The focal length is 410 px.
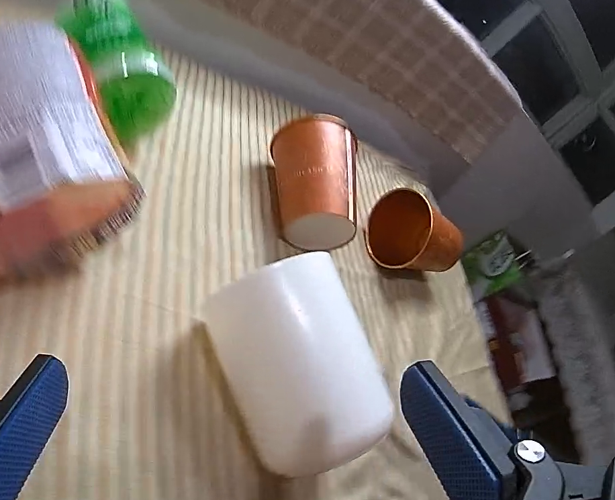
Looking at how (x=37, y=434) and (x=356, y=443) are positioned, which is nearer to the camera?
(x=37, y=434)

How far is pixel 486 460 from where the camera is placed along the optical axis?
7.3 cm

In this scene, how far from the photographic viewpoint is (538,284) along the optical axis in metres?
1.00

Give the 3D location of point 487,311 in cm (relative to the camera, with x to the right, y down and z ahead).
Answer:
(35.2, 11.7, 74.5)

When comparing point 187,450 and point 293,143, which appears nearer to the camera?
point 187,450

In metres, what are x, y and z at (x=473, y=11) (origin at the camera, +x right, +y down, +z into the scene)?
(0.611, -0.799, 1.175)

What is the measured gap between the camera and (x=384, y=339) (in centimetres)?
32.2

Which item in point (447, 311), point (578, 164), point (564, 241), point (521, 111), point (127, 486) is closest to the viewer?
point (127, 486)

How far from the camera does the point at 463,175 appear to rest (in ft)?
2.09

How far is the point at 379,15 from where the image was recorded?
370 millimetres

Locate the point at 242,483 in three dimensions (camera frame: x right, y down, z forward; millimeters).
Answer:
(-28, 118, 184)

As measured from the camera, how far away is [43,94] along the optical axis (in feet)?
0.41

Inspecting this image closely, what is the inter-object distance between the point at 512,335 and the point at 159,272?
0.72 metres

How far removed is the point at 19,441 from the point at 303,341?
0.12 meters

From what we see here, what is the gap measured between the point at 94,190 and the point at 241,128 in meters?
0.23

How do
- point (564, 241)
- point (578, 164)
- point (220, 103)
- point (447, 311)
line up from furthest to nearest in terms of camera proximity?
point (578, 164), point (564, 241), point (447, 311), point (220, 103)

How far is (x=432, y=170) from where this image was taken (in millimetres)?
614

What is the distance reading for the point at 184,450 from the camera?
0.568 ft

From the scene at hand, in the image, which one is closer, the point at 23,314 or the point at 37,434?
the point at 37,434

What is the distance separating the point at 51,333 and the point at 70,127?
9.3 centimetres

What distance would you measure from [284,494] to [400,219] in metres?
0.27

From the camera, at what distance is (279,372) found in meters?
0.17

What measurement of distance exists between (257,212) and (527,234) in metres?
0.78
